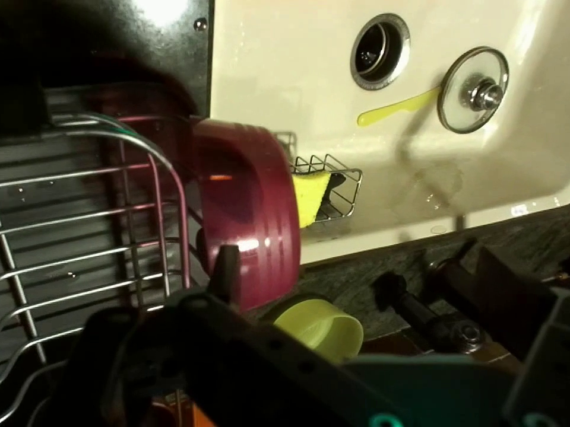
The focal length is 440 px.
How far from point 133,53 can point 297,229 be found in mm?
168

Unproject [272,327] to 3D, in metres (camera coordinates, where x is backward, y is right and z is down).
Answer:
(-0.098, -0.003, 0.026)

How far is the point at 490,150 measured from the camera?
2.803 ft

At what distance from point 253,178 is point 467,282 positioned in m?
0.470

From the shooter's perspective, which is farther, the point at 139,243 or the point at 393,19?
the point at 393,19

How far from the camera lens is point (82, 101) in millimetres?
258

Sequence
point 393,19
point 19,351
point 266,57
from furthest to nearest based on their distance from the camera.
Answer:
point 393,19, point 266,57, point 19,351

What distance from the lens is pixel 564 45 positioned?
29.39 inches

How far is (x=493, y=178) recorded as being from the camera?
0.795 meters

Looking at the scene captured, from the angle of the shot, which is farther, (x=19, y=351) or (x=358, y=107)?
(x=358, y=107)

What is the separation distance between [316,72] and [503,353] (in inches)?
19.08

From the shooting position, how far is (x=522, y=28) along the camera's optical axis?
0.764m

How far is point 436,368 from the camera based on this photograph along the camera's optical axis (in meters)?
0.095

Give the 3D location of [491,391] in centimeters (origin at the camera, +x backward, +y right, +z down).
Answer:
(-8.8, 4.1, 3.5)

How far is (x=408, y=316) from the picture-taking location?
0.542 metres

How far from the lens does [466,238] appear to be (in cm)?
62.5

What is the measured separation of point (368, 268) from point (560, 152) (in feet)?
1.602
